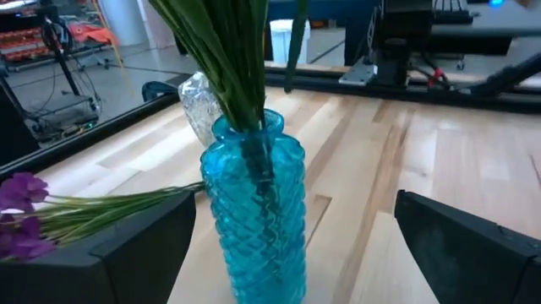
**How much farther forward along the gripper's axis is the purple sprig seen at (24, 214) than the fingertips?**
10.1 centimetres

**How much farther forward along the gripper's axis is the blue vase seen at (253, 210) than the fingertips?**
2.2 centimetres

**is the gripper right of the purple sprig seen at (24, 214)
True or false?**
true

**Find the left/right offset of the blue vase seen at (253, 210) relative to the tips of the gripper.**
left 2.0 centimetres

